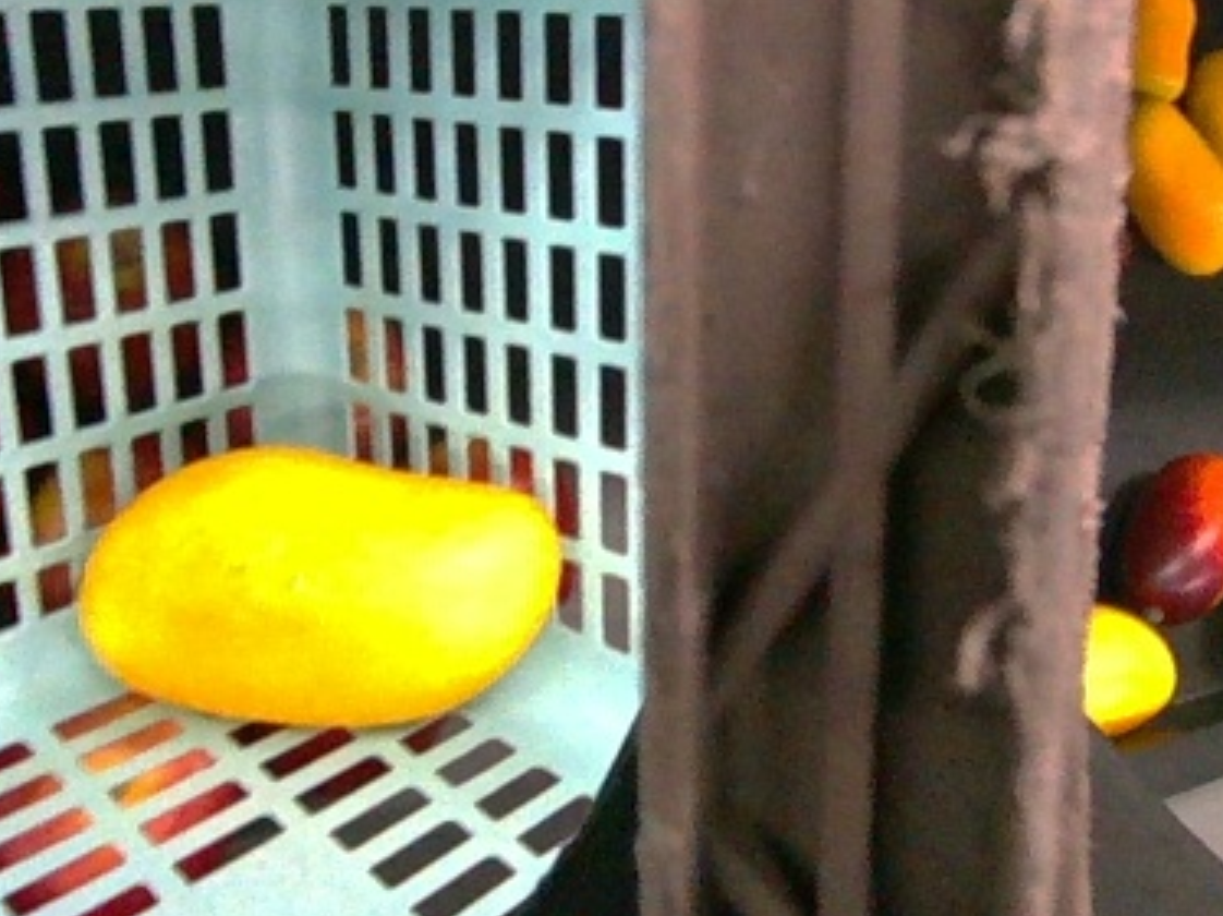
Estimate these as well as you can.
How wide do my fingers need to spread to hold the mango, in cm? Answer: 6.2
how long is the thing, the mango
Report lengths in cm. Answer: 10.7
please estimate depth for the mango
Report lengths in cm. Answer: 29.1
